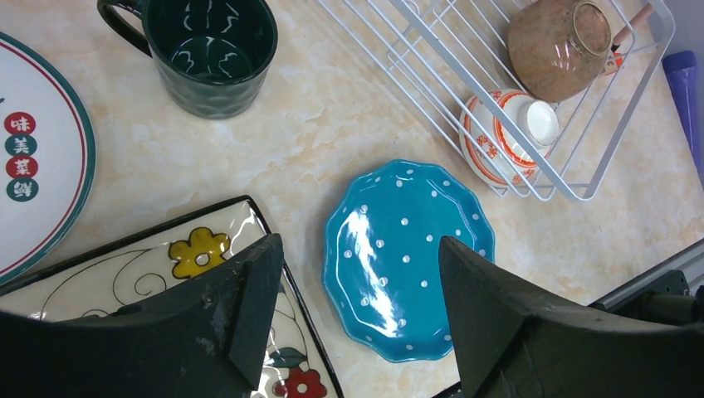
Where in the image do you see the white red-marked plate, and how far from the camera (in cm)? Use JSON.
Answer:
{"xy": [33, 157], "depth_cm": 26.4}

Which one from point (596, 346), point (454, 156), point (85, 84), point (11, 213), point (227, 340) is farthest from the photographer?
point (454, 156)

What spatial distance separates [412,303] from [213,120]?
258mm

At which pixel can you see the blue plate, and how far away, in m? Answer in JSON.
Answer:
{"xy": [407, 257], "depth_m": 0.366}

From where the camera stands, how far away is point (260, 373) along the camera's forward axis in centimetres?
12.0

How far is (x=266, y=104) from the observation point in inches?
13.52

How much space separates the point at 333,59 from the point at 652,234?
0.541 m

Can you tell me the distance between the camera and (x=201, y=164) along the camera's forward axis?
0.313m

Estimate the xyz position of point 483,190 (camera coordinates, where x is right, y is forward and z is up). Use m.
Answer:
(0.150, 0.428, 0.011)

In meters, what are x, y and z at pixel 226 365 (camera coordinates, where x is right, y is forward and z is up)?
(-0.033, 0.090, -0.042)

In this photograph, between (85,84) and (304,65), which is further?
(304,65)

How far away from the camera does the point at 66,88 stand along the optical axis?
0.864 feet

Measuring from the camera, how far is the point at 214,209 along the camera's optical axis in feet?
0.961

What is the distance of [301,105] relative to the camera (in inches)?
14.04

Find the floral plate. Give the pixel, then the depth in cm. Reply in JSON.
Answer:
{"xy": [166, 257], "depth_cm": 28.0}

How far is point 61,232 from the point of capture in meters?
0.252

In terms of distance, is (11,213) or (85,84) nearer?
(11,213)

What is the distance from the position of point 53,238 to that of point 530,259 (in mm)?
471

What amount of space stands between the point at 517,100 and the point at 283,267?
0.931ft

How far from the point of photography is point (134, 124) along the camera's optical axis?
298mm
